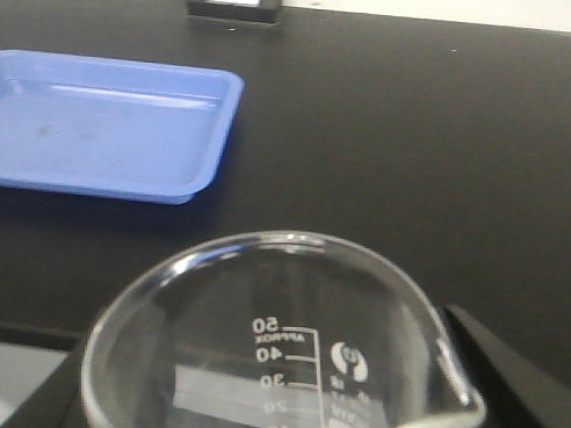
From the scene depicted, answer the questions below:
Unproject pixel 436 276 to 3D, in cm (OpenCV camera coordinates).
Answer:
(13.1, 5.4, 50.0)

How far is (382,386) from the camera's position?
0.370 ft

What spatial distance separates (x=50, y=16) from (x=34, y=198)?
47.5 centimetres

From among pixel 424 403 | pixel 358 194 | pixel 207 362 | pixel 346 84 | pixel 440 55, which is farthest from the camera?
pixel 440 55

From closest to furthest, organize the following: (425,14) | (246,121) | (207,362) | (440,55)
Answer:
(207,362) → (246,121) → (440,55) → (425,14)

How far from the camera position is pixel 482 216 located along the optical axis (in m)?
0.568

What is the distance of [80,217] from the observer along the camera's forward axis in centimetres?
53.1

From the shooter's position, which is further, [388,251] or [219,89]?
[219,89]

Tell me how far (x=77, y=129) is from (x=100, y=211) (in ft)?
0.509

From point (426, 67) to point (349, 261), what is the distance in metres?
0.766

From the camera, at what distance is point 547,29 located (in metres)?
0.965

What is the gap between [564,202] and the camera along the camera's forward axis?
0.591 m

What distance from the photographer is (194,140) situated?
0.645 meters

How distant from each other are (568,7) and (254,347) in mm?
1017

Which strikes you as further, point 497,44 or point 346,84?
point 497,44

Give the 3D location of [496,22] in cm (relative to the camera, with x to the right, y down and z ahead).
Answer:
(35.9, -32.7, 97.3)

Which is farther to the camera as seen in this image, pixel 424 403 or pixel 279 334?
pixel 279 334

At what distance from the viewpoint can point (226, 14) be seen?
927 millimetres

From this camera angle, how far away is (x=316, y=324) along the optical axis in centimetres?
12.1

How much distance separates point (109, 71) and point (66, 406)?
0.687 metres

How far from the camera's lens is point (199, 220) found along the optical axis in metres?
0.537

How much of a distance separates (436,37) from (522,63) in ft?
0.456

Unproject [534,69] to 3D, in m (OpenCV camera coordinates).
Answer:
(0.364, -0.213, 0.838)
